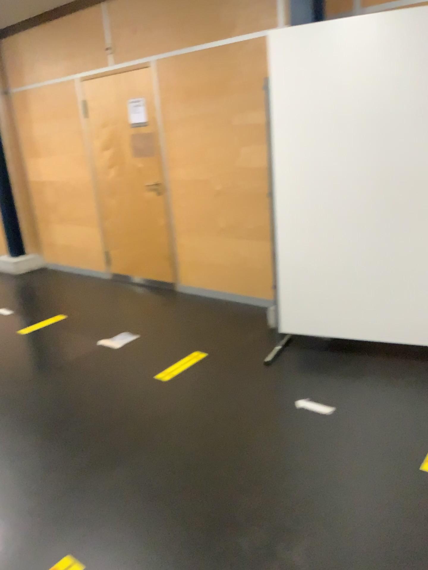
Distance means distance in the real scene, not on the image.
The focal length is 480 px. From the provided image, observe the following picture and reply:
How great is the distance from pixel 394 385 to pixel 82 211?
3508 mm

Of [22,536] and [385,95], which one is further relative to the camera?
[385,95]

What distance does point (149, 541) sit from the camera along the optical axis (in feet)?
5.82

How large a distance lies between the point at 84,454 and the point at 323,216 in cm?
183

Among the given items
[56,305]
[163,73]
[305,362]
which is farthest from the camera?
[56,305]

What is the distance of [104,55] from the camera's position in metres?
4.37

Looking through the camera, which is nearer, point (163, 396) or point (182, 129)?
point (163, 396)

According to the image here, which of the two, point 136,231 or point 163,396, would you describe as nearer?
point 163,396

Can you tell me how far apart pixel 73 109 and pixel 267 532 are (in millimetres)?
4165

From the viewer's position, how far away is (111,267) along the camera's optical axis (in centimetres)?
489

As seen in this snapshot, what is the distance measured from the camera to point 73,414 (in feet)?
8.73

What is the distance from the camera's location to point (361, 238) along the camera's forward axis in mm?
2781

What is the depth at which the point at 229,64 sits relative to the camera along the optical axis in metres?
3.54

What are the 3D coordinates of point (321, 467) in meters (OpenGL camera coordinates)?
(0.47, -0.82, -2.08)

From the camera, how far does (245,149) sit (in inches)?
148

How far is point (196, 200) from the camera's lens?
416 centimetres

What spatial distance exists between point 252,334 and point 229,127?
163cm

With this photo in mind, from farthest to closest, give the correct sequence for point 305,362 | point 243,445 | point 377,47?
point 305,362 → point 377,47 → point 243,445

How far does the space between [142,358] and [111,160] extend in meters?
2.18

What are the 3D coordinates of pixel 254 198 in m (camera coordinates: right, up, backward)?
(0.33, 0.65, -3.85)

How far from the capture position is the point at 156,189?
4352mm

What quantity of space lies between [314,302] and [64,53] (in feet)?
11.4

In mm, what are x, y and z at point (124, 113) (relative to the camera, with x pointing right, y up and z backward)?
(-785, 1472, -4242)
